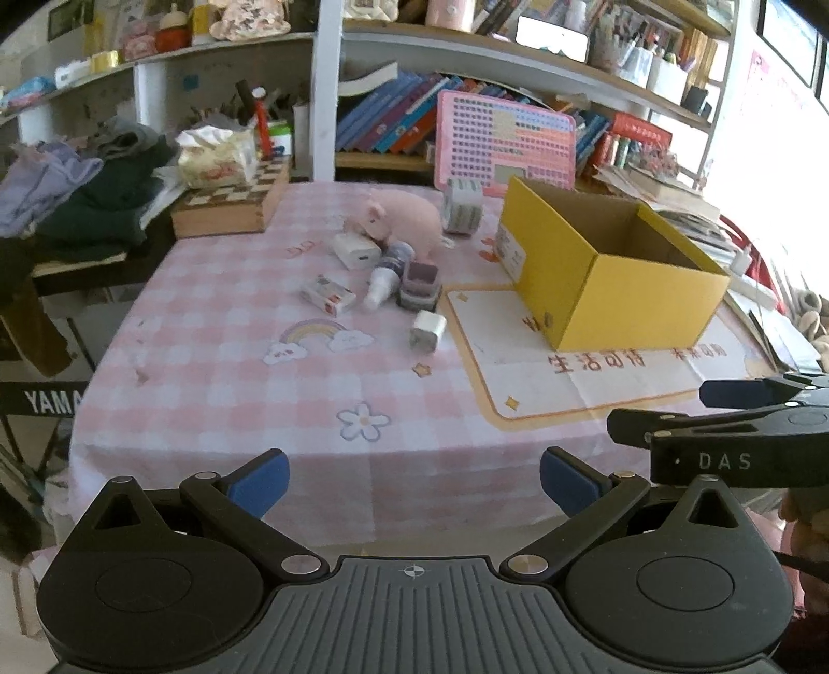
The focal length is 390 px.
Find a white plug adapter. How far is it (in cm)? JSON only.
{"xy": [428, 331], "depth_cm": 34.6}
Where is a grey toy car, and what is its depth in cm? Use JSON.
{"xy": [420, 288], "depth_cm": 38.5}
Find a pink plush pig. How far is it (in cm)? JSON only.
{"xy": [404, 213], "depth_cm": 44.1}
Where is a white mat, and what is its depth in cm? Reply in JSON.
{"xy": [549, 379], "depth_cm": 35.6}
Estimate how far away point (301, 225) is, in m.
0.536
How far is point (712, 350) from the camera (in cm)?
43.9
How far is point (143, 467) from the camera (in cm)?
25.6
